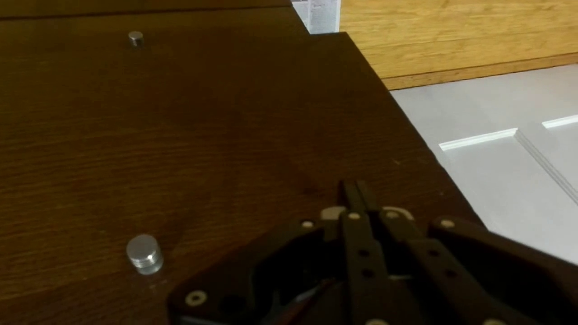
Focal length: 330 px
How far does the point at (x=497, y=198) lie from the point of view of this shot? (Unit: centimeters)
84 cm
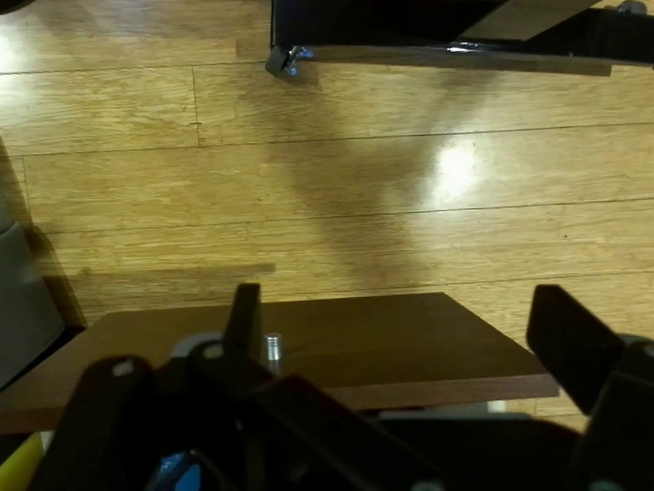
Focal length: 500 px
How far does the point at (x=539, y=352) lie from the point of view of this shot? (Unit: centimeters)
16 cm
